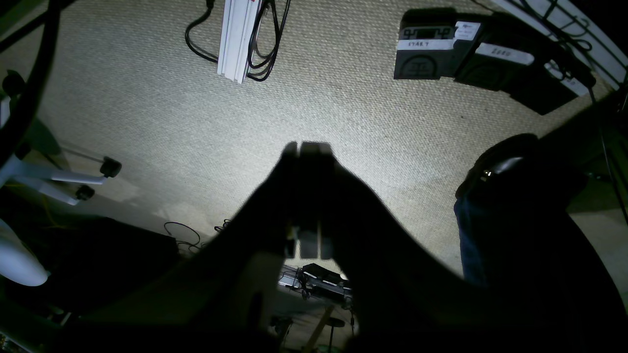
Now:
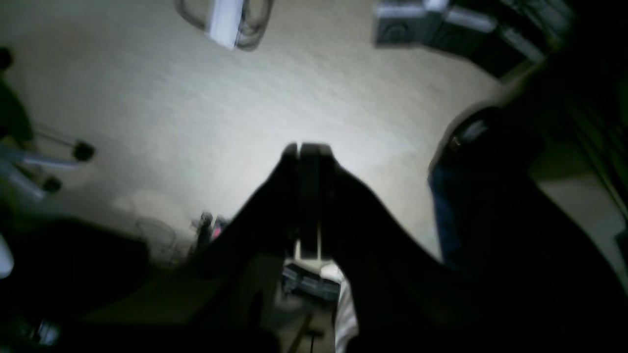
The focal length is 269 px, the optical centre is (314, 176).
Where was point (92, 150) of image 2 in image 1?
[118, 164]
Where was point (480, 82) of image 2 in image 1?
[518, 115]
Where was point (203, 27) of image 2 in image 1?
[214, 59]
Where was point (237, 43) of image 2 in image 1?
[247, 72]
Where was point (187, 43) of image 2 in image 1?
[198, 73]
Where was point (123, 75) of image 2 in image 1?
[139, 101]
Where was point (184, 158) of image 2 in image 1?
[203, 174]
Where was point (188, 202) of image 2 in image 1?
[210, 211]
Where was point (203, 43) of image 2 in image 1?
[214, 75]
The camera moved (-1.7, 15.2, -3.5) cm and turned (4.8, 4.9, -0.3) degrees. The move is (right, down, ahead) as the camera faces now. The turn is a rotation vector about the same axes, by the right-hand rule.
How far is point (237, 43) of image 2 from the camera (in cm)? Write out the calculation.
In image 1: (247, 72)
Lens distortion: small
Without the rotation = (247, 72) rotated by (-4.8, -4.9, 0.3) degrees = (225, 95)
Disparity in y = 95 − 43 = 52 px
Pixels from centre = 95 − 176 = -81 px
Depth = (focal length × move down − pixels from centre × move ahead) ÷ disparity = (269 × 15.2 − (-81) × (-3.5)) ÷ 52 = (4088.8 − 283.5) ÷ 52 = 3805.3 ÷ 52 = 73.2 cm
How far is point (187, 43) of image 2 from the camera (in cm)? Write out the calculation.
In image 1: (198, 73)
Lens distortion: small
Without the rotation = (198, 73) rotated by (-4.8, -4.9, 0.3) degrees = (174, 94)
Disparity in y = 94 − 43 = 51 px
Pixels from centre = 94 − 176 = -82 px
Depth = (focal length × move down − pixels from centre × move ahead) ÷ disparity = (269 × 15.2 − (-82) × (-3.5)) ÷ 51 = (4088.8 − 287) ÷ 51 = 3801.8 ÷ 51 = 74.5 cm
